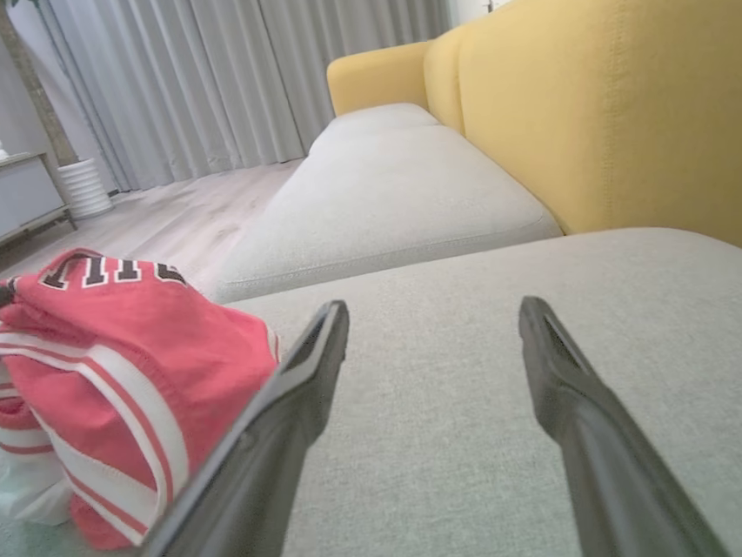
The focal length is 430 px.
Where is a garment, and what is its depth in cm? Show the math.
Position in the image: (123, 348)
Opposite edges: (22, 519), (172, 267)
Apparent size = sqrt((172 - 22)^2 + (519 - 267)^2) = 293 px
Physical size ≈ 15.0 cm
Distance from the camera = focal length * physical size / apparent size = 430 * 15.0 / 293 = 22.0 cm
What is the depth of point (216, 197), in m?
2.825
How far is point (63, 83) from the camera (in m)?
3.066
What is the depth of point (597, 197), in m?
0.611
